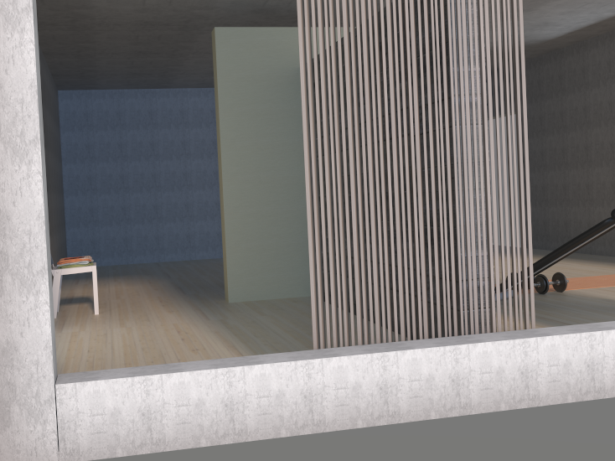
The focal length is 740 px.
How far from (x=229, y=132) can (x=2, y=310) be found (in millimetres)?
4179

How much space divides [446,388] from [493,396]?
0.23 meters

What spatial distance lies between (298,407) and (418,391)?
21.0 inches

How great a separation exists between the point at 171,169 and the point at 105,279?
9.52 feet

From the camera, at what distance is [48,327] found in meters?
2.82

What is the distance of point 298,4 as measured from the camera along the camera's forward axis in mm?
3259

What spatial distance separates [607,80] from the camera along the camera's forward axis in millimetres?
9356

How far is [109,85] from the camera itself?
36.6 feet

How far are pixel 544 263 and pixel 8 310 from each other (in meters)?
4.20

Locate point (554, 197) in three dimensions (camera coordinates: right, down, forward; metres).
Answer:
(3.44, -0.46, 10.58)

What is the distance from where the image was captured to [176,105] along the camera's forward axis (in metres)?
11.8

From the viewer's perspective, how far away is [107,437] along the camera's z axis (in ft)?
9.50

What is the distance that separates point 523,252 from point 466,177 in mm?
466

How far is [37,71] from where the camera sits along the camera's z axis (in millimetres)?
2816

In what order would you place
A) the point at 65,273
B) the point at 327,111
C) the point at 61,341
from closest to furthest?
the point at 327,111, the point at 61,341, the point at 65,273

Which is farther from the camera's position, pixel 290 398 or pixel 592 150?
pixel 592 150

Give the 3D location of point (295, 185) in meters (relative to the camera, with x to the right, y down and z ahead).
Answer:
(-0.11, -0.42, 6.93)

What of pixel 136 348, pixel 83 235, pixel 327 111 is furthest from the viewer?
pixel 83 235

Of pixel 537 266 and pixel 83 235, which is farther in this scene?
pixel 83 235

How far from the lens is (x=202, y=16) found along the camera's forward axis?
7.26 metres

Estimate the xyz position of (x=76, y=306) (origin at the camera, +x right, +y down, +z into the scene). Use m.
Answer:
(-2.20, 0.72, 6.99)

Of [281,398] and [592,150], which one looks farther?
[592,150]

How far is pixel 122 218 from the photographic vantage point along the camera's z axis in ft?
38.1
